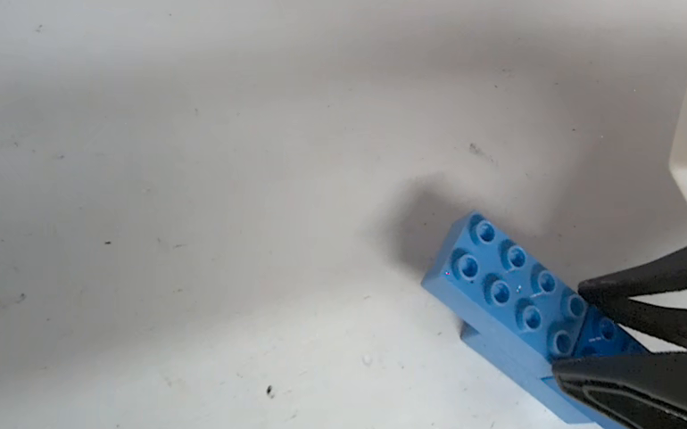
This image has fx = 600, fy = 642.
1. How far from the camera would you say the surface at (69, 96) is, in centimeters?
Approx. 25.0 cm.
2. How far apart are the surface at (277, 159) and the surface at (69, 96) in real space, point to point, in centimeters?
Approx. 8.1 cm.
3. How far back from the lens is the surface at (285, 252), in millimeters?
Approx. 257 mm.
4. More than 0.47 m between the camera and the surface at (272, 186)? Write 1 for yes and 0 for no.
0
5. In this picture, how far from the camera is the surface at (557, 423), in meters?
Approx. 0.269 m.
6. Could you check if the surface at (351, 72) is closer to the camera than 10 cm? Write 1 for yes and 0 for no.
0
